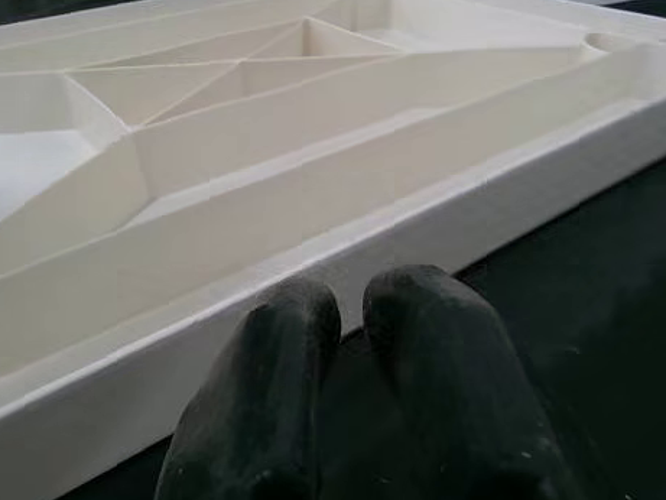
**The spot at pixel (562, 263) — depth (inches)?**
7.3 in

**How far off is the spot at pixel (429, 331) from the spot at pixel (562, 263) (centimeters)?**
12.5 cm

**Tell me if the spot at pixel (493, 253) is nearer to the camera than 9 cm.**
nope

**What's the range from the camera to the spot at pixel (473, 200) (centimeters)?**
15.5 cm

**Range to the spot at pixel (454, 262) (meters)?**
0.164 m

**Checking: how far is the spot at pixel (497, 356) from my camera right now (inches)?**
2.7 in

